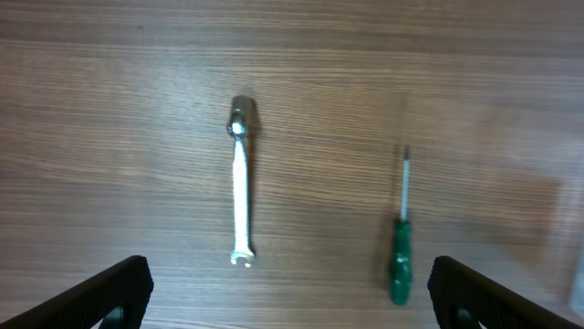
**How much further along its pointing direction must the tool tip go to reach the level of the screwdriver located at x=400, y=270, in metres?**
0.113

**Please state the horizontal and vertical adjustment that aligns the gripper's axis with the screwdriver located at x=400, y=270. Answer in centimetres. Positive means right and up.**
+9.0, -11.5

